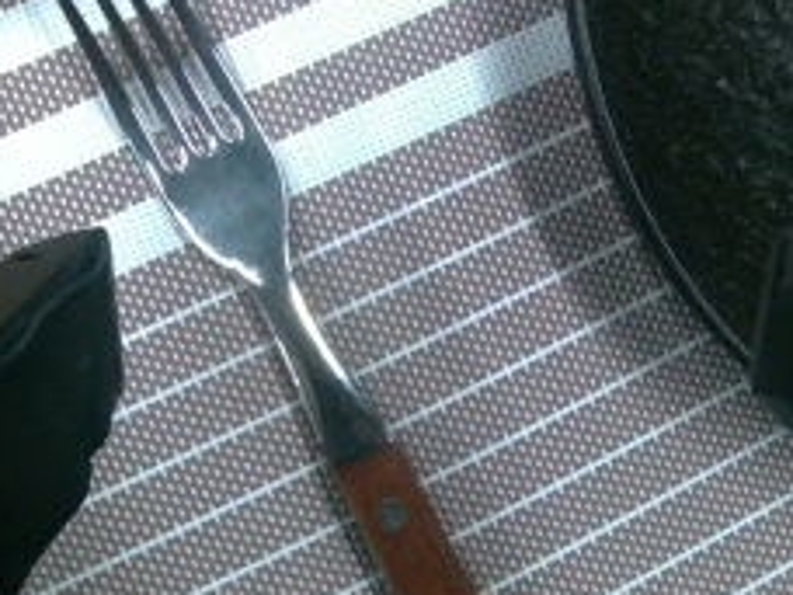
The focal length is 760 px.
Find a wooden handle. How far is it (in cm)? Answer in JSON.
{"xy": [408, 537], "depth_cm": 14.3}
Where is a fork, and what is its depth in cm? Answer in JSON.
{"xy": [217, 186], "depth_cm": 14.8}
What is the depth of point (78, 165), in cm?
14.6
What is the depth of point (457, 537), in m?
0.152
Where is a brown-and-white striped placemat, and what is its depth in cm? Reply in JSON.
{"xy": [641, 513], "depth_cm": 15.7}
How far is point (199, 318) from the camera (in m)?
0.148
